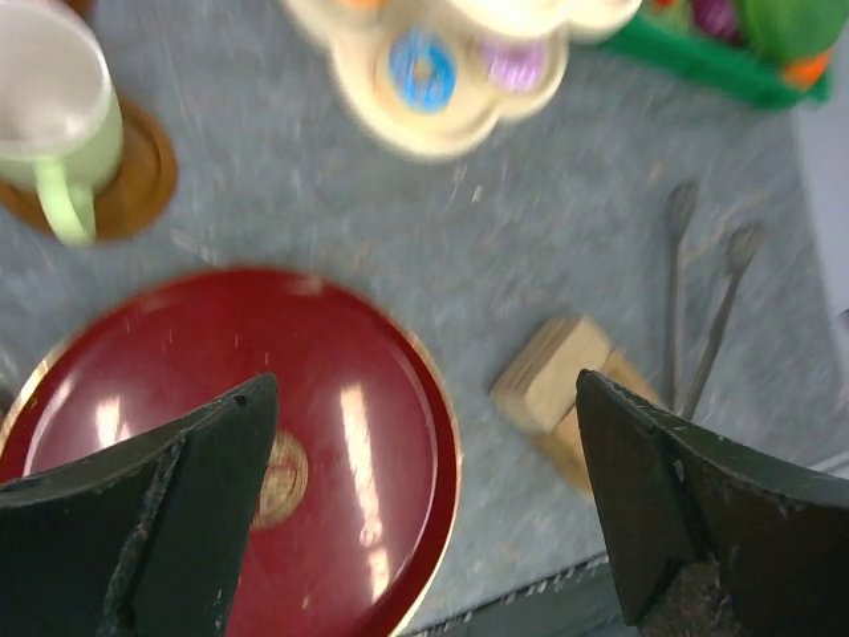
Relative to the hand, does the plate near 300,358 fall on the left or right? left
How far ahead of the fingertips is the pale-green mug near 56,122, measured along the gripper's pointing direction? In meters, please. Digits only. 0.180
Which way is the pale-green mug near 56,122 from the fingertips, left or right, and how far? In meters, please. Digits only. Use signs: + is right. -0.200
How far must I push the gripper forward so the fingertips line up with the plate near 300,358? In meters, please. Digits only. 0.151
Is the brown coaster near 143,175 positioned less than 0.2 m from the arm's fingertips? no
